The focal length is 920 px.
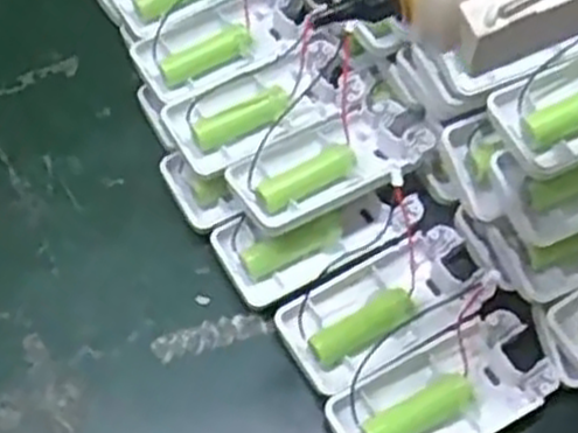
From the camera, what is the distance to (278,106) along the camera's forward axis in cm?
44.2

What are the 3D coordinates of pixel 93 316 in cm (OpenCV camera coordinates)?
(-8.8, 4.5, 41.4)

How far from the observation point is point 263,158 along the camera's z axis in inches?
16.98

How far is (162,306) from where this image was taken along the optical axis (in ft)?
1.37

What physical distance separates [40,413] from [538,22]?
264mm

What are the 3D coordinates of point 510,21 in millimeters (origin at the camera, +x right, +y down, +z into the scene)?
(59, -52, 244)

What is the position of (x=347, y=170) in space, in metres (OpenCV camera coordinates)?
(0.027, -0.021, 0.425)

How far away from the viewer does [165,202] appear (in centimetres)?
43.9

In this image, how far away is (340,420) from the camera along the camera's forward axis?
384 millimetres

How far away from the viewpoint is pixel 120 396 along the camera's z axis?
1.302 ft

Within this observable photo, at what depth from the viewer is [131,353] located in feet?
1.34

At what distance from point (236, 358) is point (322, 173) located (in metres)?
0.09

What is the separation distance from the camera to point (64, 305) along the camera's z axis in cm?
41.6

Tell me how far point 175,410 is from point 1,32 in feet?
0.78

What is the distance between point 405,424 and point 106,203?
0.18 meters

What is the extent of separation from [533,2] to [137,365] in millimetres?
242

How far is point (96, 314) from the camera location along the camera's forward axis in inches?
16.32

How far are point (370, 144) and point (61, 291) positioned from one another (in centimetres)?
16.3
